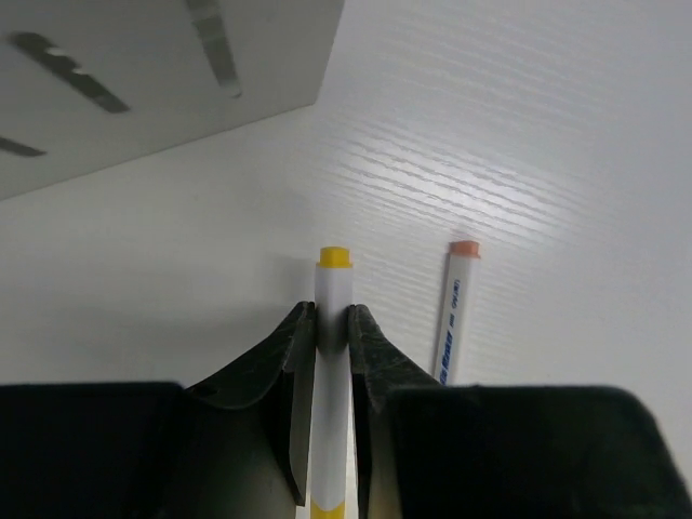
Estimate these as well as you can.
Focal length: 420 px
**Does the surface at [349, 315] lie farther from the camera than the surface at [103, 27]? Format: JSON**
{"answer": true}

**Could you estimate how much farther the surface at [572, 262] is from the camera than the surface at [30, 295] in millimeters? Format: JSON**
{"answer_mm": 34}

**How far from the camera would you say the surface at [50, 289] is in millimeters? Format: JSON**
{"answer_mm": 164}

**What distance separates the surface at [61, 264] from the camera in millimeters? Format: JSON**
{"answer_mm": 164}

**Please compute the straight-line distance between the surface at [61, 264] and the surface at [349, 315]. (in millimeters) Format: JSON**
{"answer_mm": 118}

